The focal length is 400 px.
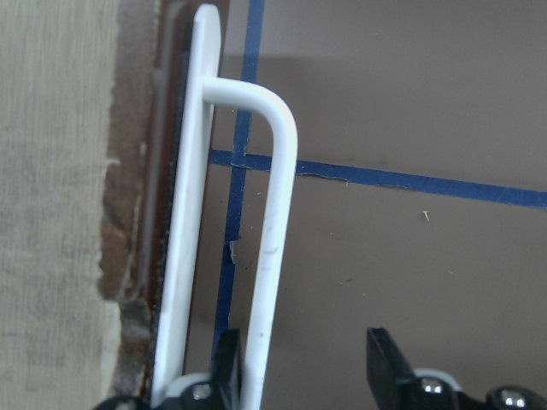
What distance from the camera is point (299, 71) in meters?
0.25

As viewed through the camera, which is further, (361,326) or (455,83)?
(361,326)

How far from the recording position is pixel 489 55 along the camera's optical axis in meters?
0.23

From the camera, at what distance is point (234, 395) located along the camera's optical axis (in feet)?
0.40

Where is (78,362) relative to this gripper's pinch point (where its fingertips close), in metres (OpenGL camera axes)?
(-0.096, -0.009, -0.009)

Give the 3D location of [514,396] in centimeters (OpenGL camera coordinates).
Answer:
(6.2, -4.9, -10.2)

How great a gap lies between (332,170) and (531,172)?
0.12 meters

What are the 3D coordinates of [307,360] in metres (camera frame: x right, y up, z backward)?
(0.022, -0.102, -0.263)

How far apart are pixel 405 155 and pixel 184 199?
160 mm

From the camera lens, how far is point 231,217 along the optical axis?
10.38 inches

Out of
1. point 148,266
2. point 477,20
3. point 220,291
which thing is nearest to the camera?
point 148,266

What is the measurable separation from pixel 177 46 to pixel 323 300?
7.37 inches

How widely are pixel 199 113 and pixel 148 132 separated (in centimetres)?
1.7

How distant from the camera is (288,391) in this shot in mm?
268

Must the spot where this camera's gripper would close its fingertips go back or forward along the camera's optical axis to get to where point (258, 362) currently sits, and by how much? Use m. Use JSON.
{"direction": "back", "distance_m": 0.029}

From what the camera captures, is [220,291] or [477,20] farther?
[220,291]

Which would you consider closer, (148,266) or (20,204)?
(148,266)

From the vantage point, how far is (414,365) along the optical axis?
0.826 ft

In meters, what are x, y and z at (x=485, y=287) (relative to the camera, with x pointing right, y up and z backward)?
(0.127, -0.049, -0.240)

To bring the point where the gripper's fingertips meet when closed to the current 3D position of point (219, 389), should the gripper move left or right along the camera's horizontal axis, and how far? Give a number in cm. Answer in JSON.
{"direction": "left", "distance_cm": 2.8}

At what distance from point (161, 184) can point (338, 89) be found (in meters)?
0.16

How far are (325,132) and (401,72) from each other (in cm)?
5.7

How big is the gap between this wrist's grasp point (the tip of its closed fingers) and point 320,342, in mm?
107

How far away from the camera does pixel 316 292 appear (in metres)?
0.26

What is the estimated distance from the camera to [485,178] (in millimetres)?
234

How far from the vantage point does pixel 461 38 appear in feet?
0.75

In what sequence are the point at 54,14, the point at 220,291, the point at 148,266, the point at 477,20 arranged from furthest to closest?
the point at 220,291 → the point at 477,20 → the point at 54,14 → the point at 148,266
